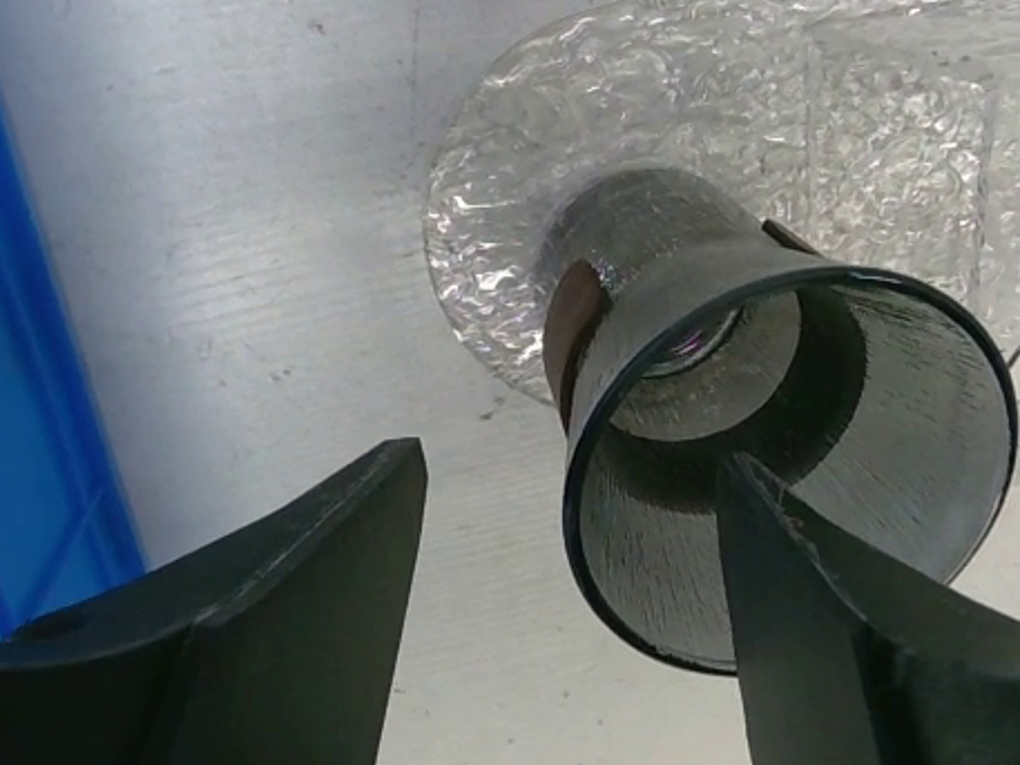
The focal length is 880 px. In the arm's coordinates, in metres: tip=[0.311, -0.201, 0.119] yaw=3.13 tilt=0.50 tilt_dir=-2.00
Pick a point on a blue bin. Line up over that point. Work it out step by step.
Blue bin: at (7, 518)
Spot straight below the gripper: (566, 467)
Offset right in the picture ≈ -0.112 m
Offset up in the picture ≈ -0.027 m
Picture right, in the arm's axes = (cos(yaw), sin(yaw)) = (cos(3.13), sin(3.13)) = (-1.000, 0.012)
Picture up, in the arm's axes = (-sin(yaw), cos(yaw)) = (-0.012, -1.000)
Move = offset right · picture right + offset up · picture up = -0.112 · (-1.000, 0.012) + (-0.027) · (-0.012, -1.000) = (0.112, 0.026) m
Target = tip + move = (0.311, -0.201) + (0.112, 0.026) = (0.423, -0.175) m
Distance to move = √(0.112² + 0.026²) = 0.115 m
Lined up to begin with (within 0.02 m)? 0.115 ≥ 0.02, so no
